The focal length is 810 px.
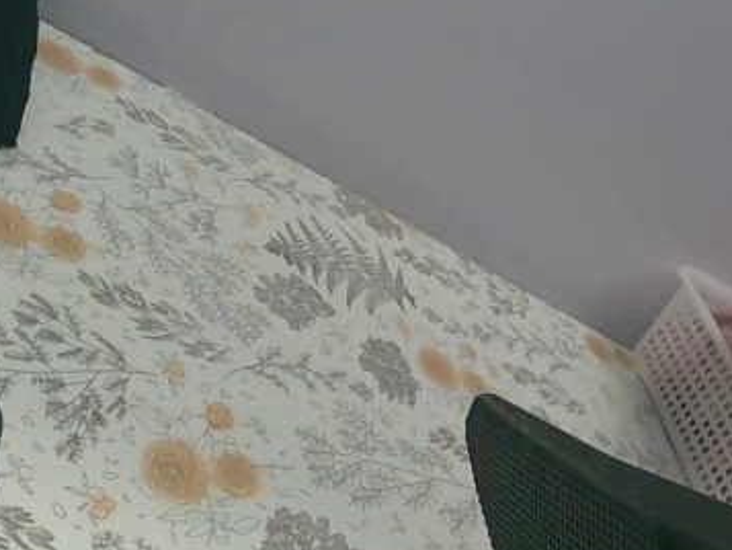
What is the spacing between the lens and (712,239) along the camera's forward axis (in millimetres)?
891

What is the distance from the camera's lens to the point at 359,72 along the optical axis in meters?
0.722

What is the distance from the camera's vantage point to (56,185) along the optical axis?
1.659ft

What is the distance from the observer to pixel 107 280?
1.582 ft

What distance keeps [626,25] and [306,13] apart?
26.8 centimetres

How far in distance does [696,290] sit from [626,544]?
81.1 centimetres

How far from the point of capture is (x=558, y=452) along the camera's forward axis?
114mm

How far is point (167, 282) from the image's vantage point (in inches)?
20.31

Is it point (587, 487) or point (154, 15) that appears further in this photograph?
point (154, 15)

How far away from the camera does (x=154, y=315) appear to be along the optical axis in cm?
49.0

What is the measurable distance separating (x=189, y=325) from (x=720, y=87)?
53.7 cm

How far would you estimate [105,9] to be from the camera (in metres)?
0.658

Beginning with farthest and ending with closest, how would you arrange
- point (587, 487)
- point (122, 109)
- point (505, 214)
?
point (505, 214) > point (122, 109) > point (587, 487)

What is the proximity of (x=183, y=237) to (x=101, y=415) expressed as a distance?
0.178 metres

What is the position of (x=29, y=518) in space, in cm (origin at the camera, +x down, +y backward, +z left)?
(11.3, -34.9, 15.5)

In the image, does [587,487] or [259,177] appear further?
[259,177]

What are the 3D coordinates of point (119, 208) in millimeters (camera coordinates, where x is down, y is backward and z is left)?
(-46, -534, 168)

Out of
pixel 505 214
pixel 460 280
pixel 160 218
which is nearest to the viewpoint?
pixel 160 218

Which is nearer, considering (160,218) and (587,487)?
(587,487)

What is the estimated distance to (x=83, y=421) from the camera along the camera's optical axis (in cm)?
40.3

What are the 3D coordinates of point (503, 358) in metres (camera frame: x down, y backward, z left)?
(0.075, -0.743, -0.119)

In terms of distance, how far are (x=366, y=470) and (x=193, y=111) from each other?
339 mm

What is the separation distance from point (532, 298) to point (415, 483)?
362 mm
